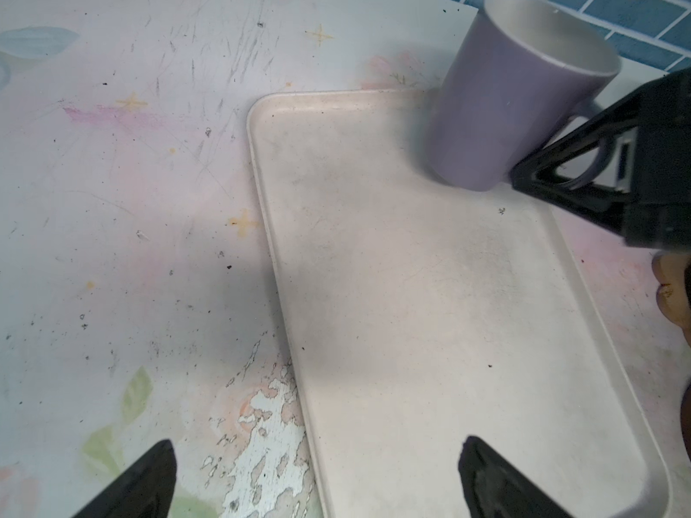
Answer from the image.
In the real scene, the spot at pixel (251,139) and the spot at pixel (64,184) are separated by 14.4 cm, point to point.
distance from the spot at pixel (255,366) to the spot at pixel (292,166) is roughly 15.7 cm
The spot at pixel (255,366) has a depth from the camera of 19.6 cm.
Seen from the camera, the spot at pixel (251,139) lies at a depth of 25.2 cm.
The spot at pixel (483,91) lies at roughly 21.3 cm from the camera.
